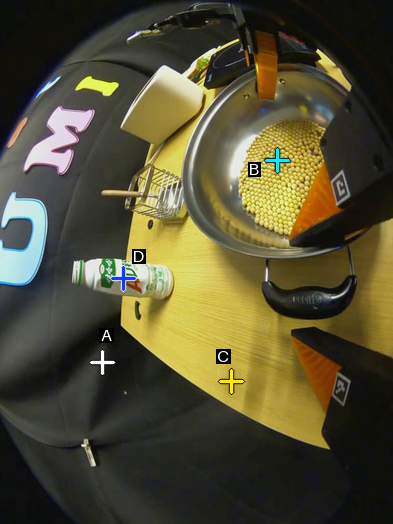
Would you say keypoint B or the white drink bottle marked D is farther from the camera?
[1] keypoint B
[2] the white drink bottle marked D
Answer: [2] the white drink bottle marked D
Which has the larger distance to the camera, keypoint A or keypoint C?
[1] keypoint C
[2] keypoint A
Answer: [2] keypoint A
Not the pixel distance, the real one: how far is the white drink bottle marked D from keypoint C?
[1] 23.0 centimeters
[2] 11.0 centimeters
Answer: [1] 23.0 centimeters
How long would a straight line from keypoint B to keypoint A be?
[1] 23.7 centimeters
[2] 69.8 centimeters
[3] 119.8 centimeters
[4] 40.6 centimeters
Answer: [2] 69.8 centimeters
